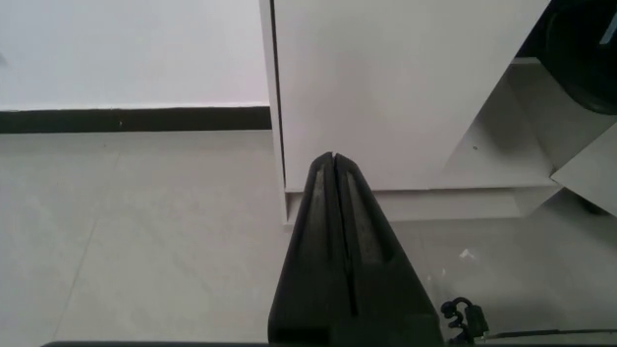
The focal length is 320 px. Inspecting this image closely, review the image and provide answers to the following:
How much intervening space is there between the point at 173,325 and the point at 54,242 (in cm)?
26.5

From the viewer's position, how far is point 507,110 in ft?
1.817

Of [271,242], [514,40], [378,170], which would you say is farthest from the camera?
[271,242]

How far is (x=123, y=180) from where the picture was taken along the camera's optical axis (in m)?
0.605

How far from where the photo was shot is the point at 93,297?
1.614 feet

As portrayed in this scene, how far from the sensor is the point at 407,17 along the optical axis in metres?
0.259

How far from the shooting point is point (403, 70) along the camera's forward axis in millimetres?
299

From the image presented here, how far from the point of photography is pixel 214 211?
1.896 feet

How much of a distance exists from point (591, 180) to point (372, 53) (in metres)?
0.392

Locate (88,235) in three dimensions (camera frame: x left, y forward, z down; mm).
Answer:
(381, 546, 107)

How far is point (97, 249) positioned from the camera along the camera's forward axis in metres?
0.534

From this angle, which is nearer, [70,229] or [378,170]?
[378,170]

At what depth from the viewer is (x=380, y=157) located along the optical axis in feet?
1.333

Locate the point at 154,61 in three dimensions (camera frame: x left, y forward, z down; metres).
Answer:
(0.265, 0.549, -0.192)

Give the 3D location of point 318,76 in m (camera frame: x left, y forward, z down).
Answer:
(-0.009, 0.300, -0.091)

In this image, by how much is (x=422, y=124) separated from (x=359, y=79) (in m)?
0.102

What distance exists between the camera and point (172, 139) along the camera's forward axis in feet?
2.167

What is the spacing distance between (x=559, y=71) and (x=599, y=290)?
450 millimetres

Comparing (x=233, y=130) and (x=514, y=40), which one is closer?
(x=514, y=40)

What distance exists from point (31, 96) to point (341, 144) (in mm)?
607

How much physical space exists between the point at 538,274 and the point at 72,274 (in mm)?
774

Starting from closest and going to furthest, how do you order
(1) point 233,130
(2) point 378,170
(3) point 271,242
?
(2) point 378,170
(3) point 271,242
(1) point 233,130

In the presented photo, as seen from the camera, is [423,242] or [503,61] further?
[423,242]
